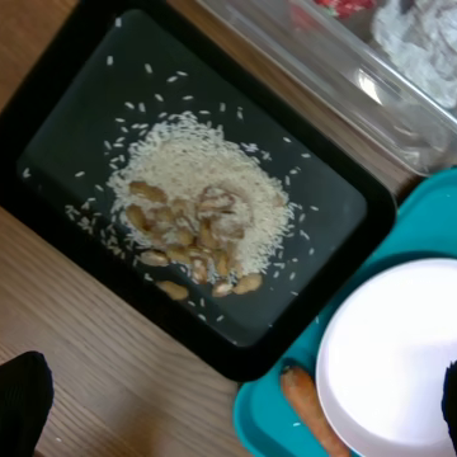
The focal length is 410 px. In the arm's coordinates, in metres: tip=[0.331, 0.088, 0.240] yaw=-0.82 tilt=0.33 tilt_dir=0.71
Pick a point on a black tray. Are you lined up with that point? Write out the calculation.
Black tray: at (51, 131)
Spot straight below the gripper: (243, 234)
Offset right in the picture ≈ -0.153 m
Offset up in the picture ≈ 0.080 m
Picture right, in the arm's axes = (cos(yaw), sin(yaw)) = (cos(-0.82), sin(-0.82)) = (0.682, -0.731)
Picture up, in the arm's axes = (-sin(yaw), cos(yaw)) = (0.731, 0.682)
Move = offset right * picture right + offset up * picture up = -0.153 * (0.682, -0.731) + 0.080 * (0.731, 0.682) = (-0.046, 0.166) m
Goal = tip + move = (0.331, 0.088) + (-0.046, 0.166) = (0.285, 0.254) m
Distance to move = sqrt((-0.046)^2 + 0.166^2) = 0.172 m
Lined up (within 0.02 m)? 0.172 >= 0.02, so no
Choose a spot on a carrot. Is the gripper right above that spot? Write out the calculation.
Carrot: at (300, 392)
Spot straight below the gripper: (243, 234)
Offset right in the picture ≈ 0.047 m
Offset up in the picture ≈ -0.127 m
Picture right, in the arm's axes = (cos(yaw), sin(yaw)) = (cos(-0.82), sin(-0.82)) = (0.682, -0.731)
Picture up, in the arm's axes = (-sin(yaw), cos(yaw)) = (0.731, 0.682)
Move = offset right * picture right + offset up * picture up = 0.047 * (0.682, -0.731) + (-0.127) * (0.731, 0.682) = (-0.061, -0.121) m
Goal = tip + move = (0.331, 0.088) + (-0.061, -0.121) = (0.270, -0.033) m
Distance to move = sqrt((-0.061)^2 + (-0.121)^2) = 0.136 m
Lined up (within 0.02 m)? 0.136 >= 0.02, so no
